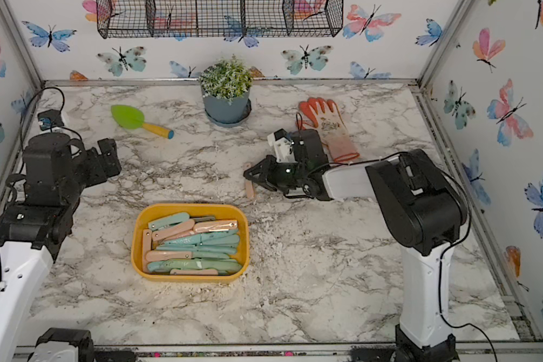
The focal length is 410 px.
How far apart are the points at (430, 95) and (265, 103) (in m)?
0.52
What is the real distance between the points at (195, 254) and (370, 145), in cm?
55.2
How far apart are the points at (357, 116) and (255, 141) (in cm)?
31.4
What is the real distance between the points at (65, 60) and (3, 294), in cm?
86.1
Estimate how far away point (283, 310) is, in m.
0.83
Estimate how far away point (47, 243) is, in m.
0.51
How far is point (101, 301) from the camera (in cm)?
84.1
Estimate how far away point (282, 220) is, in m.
0.95
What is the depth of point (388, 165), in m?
0.60
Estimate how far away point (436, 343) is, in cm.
64.2
